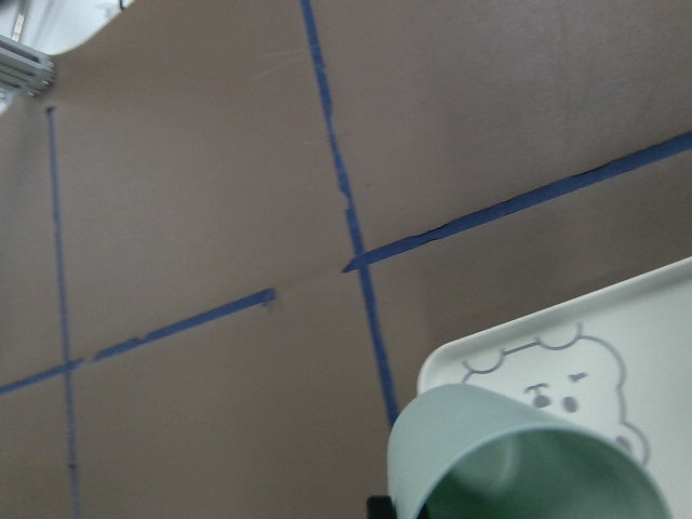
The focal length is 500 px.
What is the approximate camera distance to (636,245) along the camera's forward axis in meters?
0.298

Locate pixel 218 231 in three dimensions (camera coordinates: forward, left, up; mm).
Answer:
(473, 121, 25)

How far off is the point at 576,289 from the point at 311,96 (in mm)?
267

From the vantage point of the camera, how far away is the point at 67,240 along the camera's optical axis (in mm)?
598

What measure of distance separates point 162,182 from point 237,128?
108mm

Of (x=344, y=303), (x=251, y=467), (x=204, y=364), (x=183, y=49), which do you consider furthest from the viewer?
(x=183, y=49)

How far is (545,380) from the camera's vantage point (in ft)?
1.028

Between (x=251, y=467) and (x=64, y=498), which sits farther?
(x=64, y=498)

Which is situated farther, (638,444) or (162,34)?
(162,34)

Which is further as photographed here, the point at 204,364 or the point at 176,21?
the point at 176,21

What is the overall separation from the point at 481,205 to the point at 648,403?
0.513ft

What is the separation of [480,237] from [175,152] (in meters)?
0.333

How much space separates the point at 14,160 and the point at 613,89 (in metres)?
0.728

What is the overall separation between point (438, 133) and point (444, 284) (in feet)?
0.369

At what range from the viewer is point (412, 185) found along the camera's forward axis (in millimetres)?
377

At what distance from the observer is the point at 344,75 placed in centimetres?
42.1

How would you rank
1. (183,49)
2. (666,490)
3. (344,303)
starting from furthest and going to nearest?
(183,49) → (344,303) → (666,490)

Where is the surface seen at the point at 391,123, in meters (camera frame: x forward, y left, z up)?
(0.392, -0.035, 0.105)

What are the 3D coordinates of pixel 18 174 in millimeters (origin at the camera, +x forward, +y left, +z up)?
(676, 445, 113)

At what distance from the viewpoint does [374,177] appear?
394 mm

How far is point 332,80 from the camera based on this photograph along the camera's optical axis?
426mm

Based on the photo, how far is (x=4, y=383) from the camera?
0.632m

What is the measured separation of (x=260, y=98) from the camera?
46.6 cm
